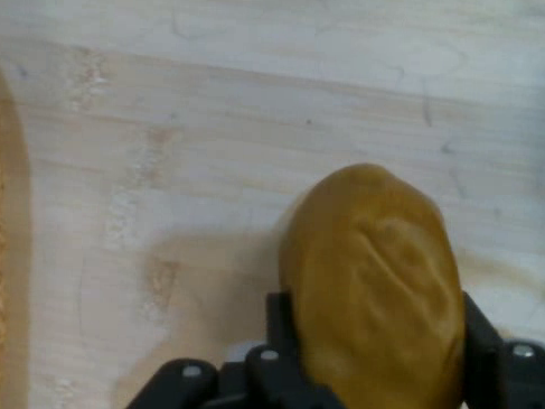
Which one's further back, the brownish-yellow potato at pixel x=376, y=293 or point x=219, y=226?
point x=219, y=226
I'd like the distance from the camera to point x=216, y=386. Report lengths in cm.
about 13.5 cm
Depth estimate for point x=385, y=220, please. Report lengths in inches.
about 6.3 in
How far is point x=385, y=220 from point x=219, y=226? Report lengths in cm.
about 8.4 cm
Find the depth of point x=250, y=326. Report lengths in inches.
about 8.9 in
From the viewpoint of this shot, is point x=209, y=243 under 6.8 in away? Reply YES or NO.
NO
